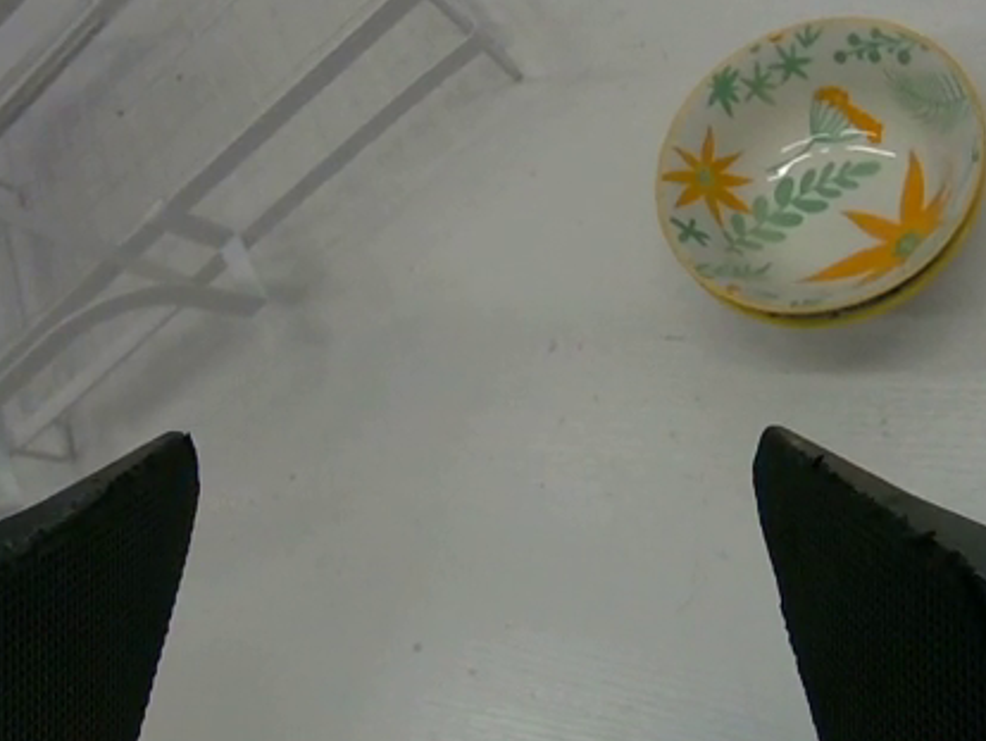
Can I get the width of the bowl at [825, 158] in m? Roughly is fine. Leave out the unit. 0.12
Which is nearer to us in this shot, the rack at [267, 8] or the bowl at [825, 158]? bowl
